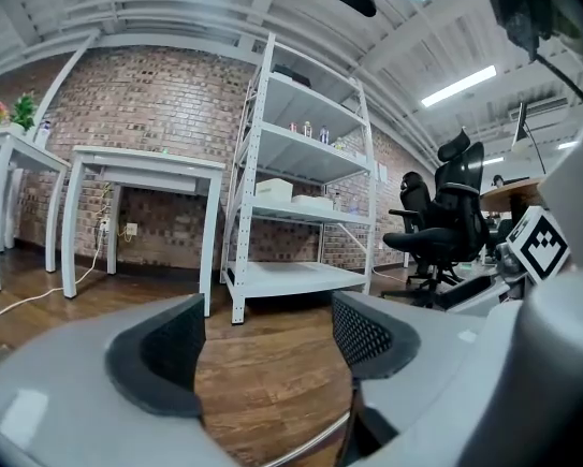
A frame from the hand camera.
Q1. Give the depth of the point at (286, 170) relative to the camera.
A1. 1388 millimetres

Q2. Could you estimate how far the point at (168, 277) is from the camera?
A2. 1030 millimetres

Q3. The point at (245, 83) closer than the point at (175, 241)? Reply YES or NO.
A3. NO

